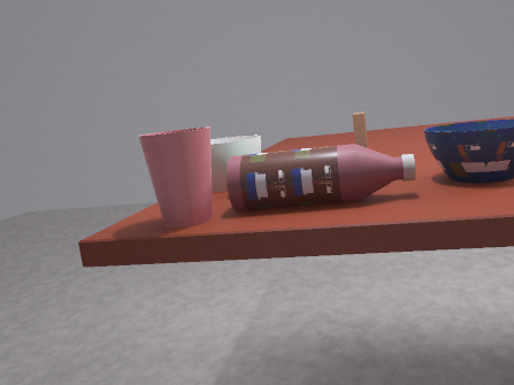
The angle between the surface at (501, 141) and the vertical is 15°.
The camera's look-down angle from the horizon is 11°.
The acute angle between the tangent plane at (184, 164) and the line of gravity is 6°.
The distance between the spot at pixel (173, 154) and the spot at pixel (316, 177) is 15.2 centimetres.
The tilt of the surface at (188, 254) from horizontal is 89°.
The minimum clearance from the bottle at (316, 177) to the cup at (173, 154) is 1.7 centimetres.
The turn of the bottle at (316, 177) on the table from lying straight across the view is 11°.
